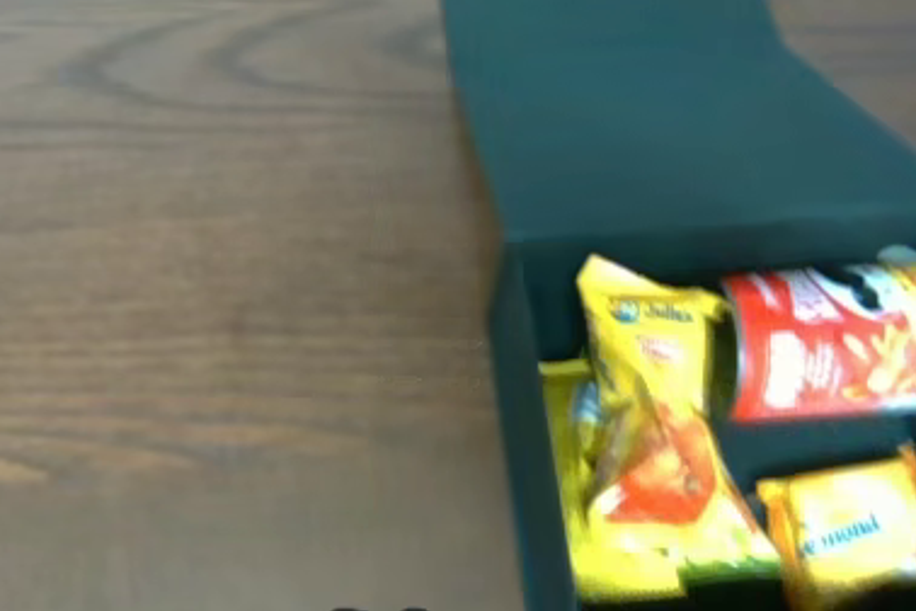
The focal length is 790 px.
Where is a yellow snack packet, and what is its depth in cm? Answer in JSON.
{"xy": [849, 515], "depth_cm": 33.7}
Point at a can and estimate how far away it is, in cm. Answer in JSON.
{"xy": [861, 335], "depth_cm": 32.5}
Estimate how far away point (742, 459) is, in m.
0.375
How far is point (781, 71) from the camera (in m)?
0.440
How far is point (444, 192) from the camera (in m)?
0.436
